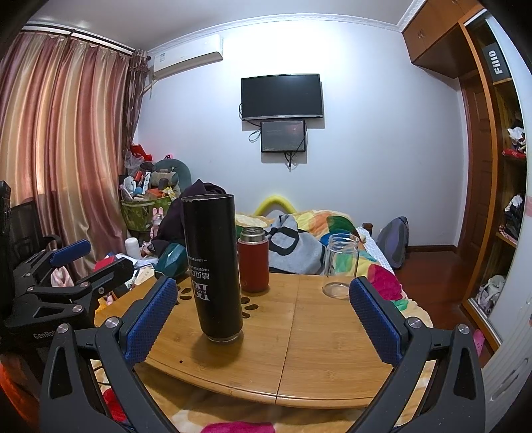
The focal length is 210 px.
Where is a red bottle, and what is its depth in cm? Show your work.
Location: (253, 275)
Endpoints: (253, 226), (253, 291)
Size in the image = 291 - 226 = 65 px
Actual size ≈ 13.0 cm
Distance = focal length * actual size / size in the image = 210 * 13.0 / 65 = 42.0 cm
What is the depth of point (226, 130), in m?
1.82
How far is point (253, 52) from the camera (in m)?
1.52
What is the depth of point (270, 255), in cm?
63.2
